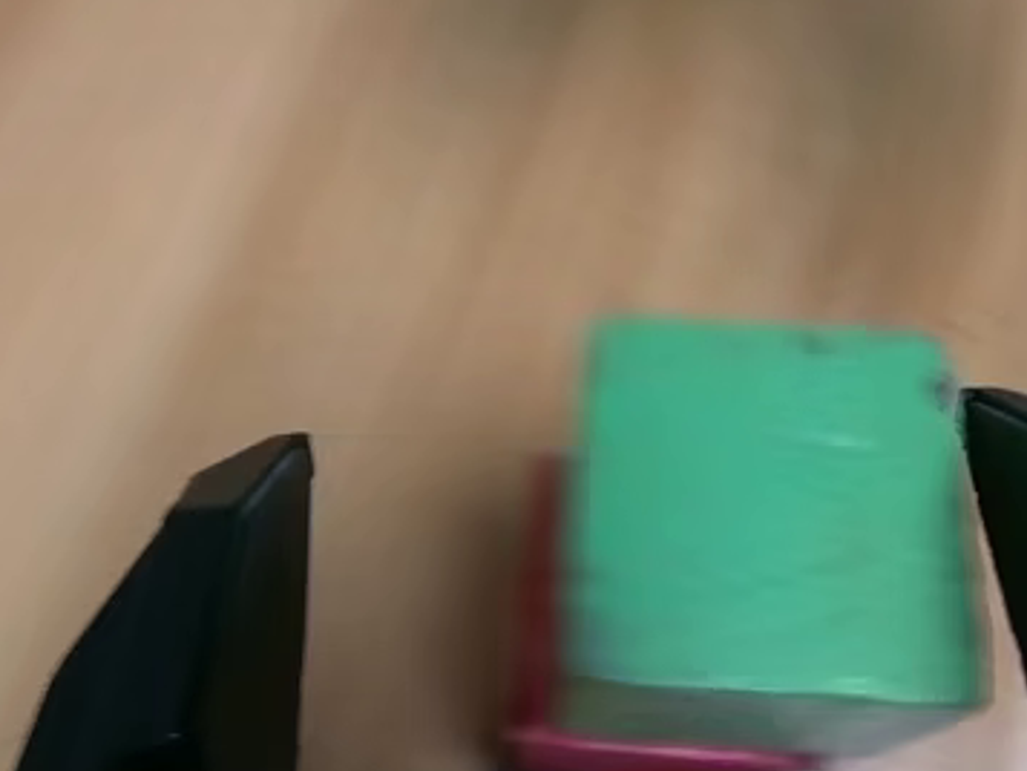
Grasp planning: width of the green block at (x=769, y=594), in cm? 4.1
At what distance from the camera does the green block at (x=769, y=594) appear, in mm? 113
